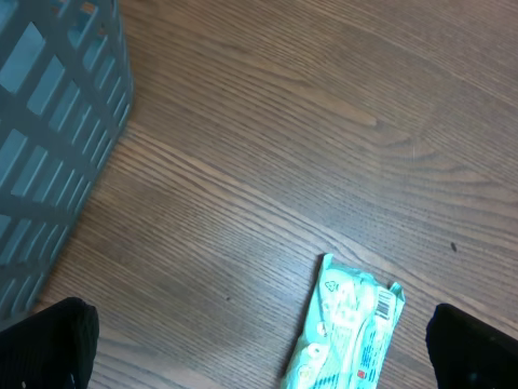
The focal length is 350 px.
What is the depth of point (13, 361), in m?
0.07
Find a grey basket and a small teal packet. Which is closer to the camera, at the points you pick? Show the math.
Grey basket: at (23, 77), depth ≈ 13.8 cm
Small teal packet: at (354, 312), depth ≈ 29.2 cm
Depths: 13.8 < 29.2
Answer: grey basket
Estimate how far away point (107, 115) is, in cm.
24.7
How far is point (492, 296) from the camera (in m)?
0.33
